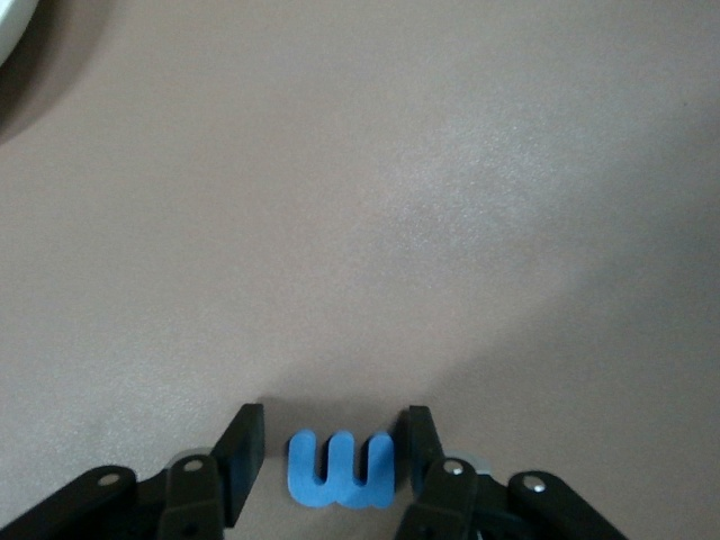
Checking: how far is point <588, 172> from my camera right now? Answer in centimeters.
approx. 17cm
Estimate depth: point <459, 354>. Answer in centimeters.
approx. 16cm
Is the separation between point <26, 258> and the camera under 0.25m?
yes
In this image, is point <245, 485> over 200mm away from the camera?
no
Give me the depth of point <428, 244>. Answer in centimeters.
approx. 17cm
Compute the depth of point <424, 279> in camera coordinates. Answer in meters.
approx. 0.16m
